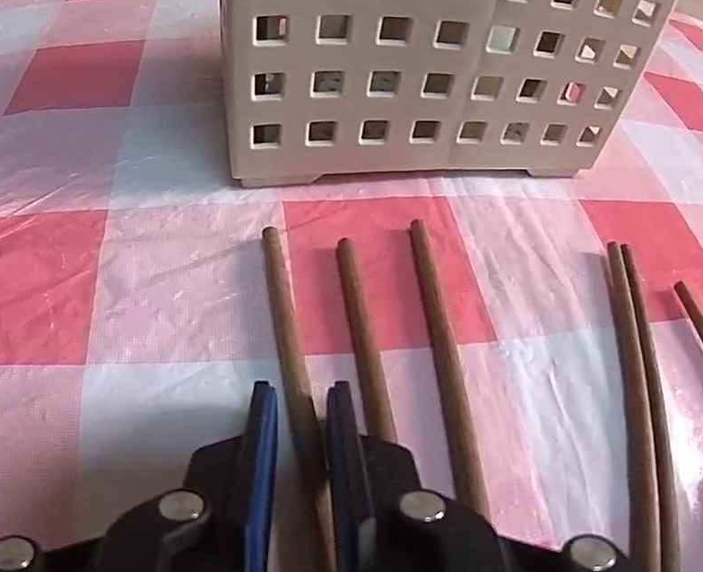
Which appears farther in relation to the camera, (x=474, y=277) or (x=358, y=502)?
(x=474, y=277)

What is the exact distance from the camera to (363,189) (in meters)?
0.186

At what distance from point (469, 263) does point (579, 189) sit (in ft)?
0.233

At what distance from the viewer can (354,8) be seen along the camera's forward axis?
0.434 feet

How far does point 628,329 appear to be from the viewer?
6.35 inches

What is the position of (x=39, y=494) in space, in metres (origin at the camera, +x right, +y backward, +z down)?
(-0.072, -0.110, 0.050)

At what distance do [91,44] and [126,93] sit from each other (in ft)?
0.177

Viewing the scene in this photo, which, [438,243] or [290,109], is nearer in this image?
[290,109]

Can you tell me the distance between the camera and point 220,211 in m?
0.171

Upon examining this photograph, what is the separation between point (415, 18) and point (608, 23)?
0.216 feet

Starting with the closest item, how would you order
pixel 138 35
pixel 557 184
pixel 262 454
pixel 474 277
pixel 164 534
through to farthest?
pixel 164 534 → pixel 262 454 → pixel 474 277 → pixel 557 184 → pixel 138 35

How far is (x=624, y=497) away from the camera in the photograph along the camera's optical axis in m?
0.131

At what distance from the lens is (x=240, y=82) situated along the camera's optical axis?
0.143 metres

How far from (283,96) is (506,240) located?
0.087 meters

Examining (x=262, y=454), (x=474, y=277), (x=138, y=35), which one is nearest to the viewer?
(x=262, y=454)

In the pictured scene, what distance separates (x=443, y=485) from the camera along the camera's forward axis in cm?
12.8

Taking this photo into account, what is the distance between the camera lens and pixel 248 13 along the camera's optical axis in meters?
0.127

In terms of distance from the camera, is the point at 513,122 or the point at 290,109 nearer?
the point at 290,109

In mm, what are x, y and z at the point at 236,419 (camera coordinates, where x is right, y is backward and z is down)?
(-28, -131, 33)

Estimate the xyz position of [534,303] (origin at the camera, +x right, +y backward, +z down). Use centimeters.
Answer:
(5.7, -16.7, 0.6)

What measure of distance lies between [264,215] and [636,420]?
13.0 cm

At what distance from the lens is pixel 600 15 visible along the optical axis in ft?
0.476

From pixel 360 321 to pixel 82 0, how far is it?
251mm
